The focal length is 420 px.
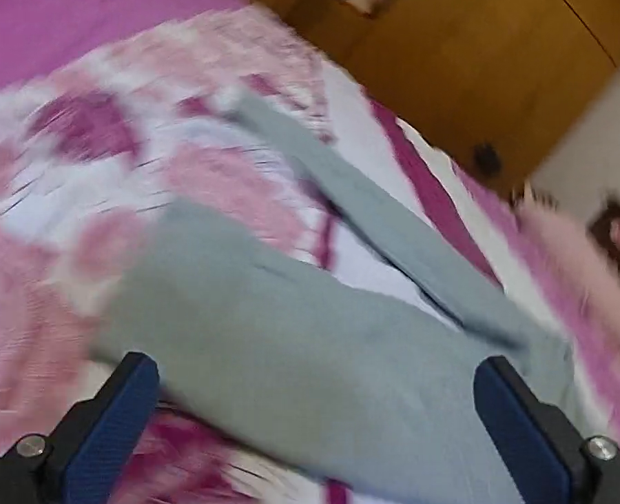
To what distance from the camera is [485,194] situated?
1.465 meters

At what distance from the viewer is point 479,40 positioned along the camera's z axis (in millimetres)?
2415

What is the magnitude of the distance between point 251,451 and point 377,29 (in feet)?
9.190

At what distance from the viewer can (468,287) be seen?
0.476 m

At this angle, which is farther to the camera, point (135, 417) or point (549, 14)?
point (549, 14)

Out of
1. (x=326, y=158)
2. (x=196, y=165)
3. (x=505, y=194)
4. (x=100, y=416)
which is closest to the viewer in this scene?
(x=100, y=416)

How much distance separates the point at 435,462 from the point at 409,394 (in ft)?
0.167

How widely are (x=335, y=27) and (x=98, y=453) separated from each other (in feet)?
9.665

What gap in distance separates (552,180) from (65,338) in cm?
312.9

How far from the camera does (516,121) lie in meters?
2.686

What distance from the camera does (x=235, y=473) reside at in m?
0.152

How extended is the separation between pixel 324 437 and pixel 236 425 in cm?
4.9

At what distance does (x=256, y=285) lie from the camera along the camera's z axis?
23.9 centimetres

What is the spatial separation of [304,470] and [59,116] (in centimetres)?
23.9

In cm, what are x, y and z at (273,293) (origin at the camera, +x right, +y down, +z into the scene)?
(-2.1, 2.4, 24.4)

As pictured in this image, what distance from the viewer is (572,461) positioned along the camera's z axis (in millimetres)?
62

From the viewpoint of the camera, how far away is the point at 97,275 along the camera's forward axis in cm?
16.8

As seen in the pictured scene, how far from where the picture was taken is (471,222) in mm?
858

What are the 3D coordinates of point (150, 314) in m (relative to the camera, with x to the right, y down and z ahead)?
(-0.069, 0.028, 0.174)

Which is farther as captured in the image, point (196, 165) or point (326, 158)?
point (326, 158)

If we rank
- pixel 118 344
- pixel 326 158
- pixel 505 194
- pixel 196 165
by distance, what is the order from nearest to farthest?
pixel 118 344 < pixel 196 165 < pixel 326 158 < pixel 505 194

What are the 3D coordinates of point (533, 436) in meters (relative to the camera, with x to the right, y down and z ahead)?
(0.046, 0.038, 0.073)

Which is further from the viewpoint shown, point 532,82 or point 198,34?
point 532,82
